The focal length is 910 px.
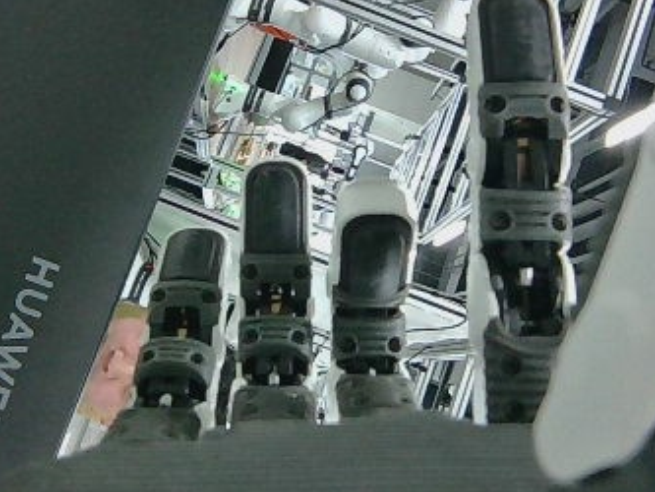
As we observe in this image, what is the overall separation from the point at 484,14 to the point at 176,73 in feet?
1.420

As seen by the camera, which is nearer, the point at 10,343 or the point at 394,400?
the point at 394,400

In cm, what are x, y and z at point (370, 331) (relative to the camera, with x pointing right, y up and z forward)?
(1.1, -2.2, 23.4)

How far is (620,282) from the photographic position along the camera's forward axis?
87 millimetres

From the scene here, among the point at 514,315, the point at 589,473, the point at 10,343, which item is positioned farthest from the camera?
the point at 10,343

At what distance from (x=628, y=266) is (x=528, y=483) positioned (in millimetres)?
23

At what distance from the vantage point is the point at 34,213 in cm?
58.3

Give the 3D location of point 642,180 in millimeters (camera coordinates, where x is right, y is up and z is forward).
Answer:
(30, 6, 87)

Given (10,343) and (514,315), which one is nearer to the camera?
(514,315)

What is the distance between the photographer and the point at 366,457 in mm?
96

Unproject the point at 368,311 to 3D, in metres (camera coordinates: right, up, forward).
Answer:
(0.009, -0.015, 0.208)

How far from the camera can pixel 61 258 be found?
0.583 meters

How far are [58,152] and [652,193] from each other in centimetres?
54.6

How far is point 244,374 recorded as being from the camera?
0.229m

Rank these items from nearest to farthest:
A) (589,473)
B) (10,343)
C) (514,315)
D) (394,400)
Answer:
(589,473) < (514,315) < (394,400) < (10,343)

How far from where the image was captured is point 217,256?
22.1cm

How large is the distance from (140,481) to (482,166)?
0.105 meters

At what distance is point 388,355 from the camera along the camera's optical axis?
0.766 ft

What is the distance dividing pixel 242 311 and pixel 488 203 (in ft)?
0.276

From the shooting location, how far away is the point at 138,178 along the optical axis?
592mm

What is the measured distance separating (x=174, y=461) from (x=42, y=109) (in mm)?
535

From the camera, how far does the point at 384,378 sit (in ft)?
0.748

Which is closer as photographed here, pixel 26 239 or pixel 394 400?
pixel 394 400
